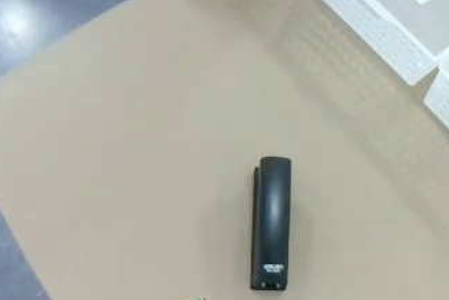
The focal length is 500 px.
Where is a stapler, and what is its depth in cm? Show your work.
Location: (271, 226)
Opposite edges: (269, 289), (273, 157)
Span in the image = √((273 − 269)² + (289 − 157)²) = 132 px
True span ≈ 11.5 cm
Distance from the camera = focal length × true span ÷ span in the image = 500 × 11.5 ÷ 132 = 43.6 cm
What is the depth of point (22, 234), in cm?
42.3
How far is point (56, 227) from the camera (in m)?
0.433
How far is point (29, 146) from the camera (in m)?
0.457
